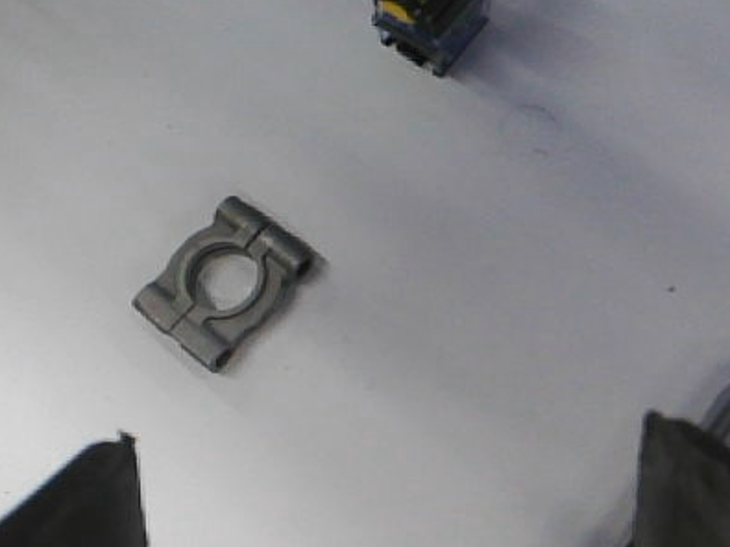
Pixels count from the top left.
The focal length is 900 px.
Estimate, in the real 3D scene, the distance from point <191, 446> to point <135, 235>. In inches, please. Number only. 3.1
How far away does point <135, 235> sit from the point where this was shot (inches)? Number only. 12.6
Give me the range from the camera to point <230, 390>. In inches, please. Number only. 11.6
What distance separates point <486, 254> from the camera (inches)? Number only. 11.8
what depth is point <191, 446> at
In inches, please. Number only. 11.5
please estimate depth for point <89, 457>
In inches, please. Number only. 4.2
Point <47, 137> from point <486, 254>, distance (inches)? Number only. 6.6
Report the depth value at point <47, 137>. In inches, please. Number only. 13.3
